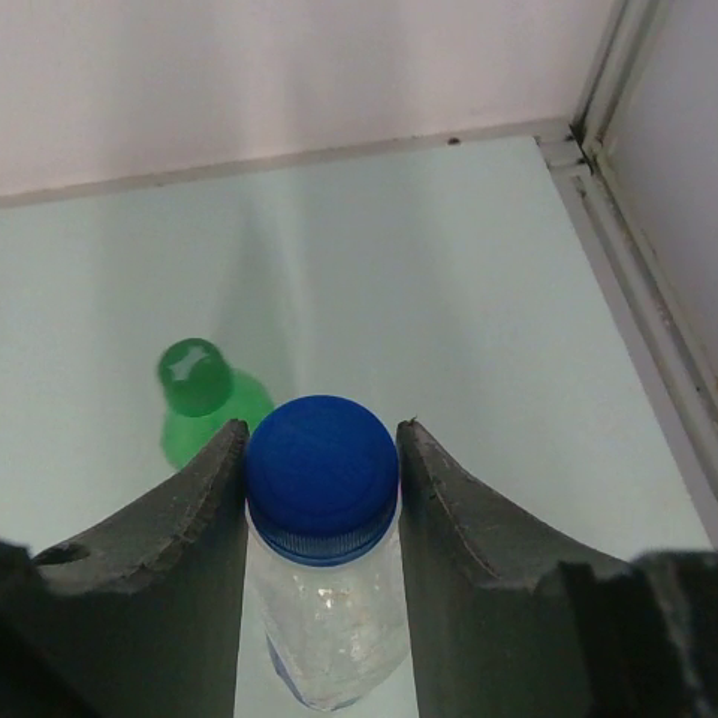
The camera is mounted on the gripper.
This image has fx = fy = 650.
To approach the green bottle at (213, 395), should a gripper at the image's centre head left or right in the picture?
left
Would a gripper starting at the right edge of the image have less or more risk of hitting the green bottle at (213, 395) than one at the left edge?
less
